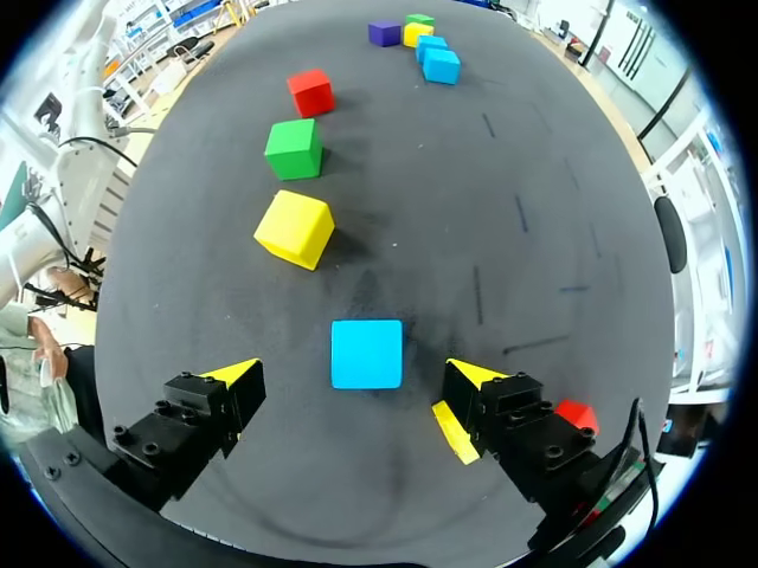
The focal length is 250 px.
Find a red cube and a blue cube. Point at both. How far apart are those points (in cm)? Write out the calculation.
Red cube: pixel (309, 88), depth ≈ 14.8 cm
Blue cube: pixel (367, 346), depth ≈ 10.1 cm
Difference in the image plane ≈ 17.8 cm
Depth difference = 14.8 − 10.1 = 4.7 cm
Straight-line distance = √(difference in the image plane² + depth difference²) = √(17.8² + 4.7²) = 18.4 cm
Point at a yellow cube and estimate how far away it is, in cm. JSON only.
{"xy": [296, 227], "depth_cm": 11.7}
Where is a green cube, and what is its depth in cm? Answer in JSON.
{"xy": [293, 148], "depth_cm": 13.2}
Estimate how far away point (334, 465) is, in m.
0.115
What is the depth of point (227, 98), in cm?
19.6
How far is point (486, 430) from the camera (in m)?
0.063
